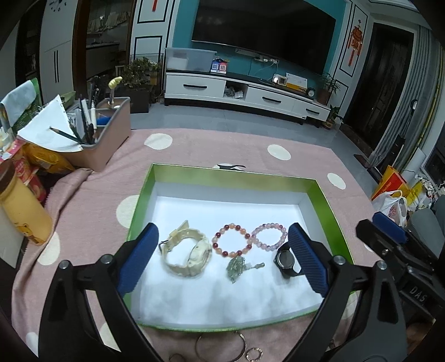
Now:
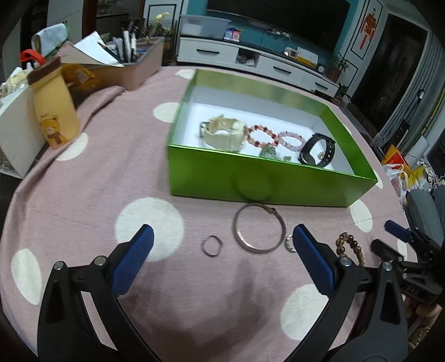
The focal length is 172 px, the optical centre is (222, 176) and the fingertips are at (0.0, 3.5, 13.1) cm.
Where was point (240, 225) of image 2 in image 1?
[201, 345]
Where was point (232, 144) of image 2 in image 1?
[192, 271]
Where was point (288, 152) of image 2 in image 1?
[262, 255]
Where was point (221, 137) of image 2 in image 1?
[178, 268]
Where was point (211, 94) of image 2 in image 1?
[175, 188]
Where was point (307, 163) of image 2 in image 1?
[283, 266]
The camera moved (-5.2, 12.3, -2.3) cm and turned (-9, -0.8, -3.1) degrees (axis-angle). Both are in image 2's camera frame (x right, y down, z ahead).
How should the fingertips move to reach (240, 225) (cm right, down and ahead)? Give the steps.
In image 1: (201, 345)
Lens distortion: too large to triangulate
Estimated depth ~ 17.8 cm
Right of the camera = (x - centre x) * depth / focal length = (240 - 222) * 17.8 / 172 = 1.9 cm
Down from the camera = (y - centre y) * depth / focal length = (225 - 176) * 17.8 / 172 = 5.1 cm
From the fingertips = (right, down, depth) - fingertips = (1.9, 5.1, 17.8) - (0.0, 3.5, 13.1) = (1.9, 1.6, 4.7) cm
Would the fingertips close on that exact spot? no
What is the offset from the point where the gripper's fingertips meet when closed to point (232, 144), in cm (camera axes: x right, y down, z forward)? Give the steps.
In image 1: (192, 271)
Lens distortion: too large to triangulate
Estimated depth ~ 21.7 cm
Right of the camera ~ 1.3 cm
Down from the camera ~ -4.2 cm
From the fingertips = (right, down, depth) - fingertips = (1.3, -4.2, 21.7) - (0.0, 3.5, 13.1) = (1.3, -7.7, 8.6) cm
Would the fingertips close on that exact spot? no
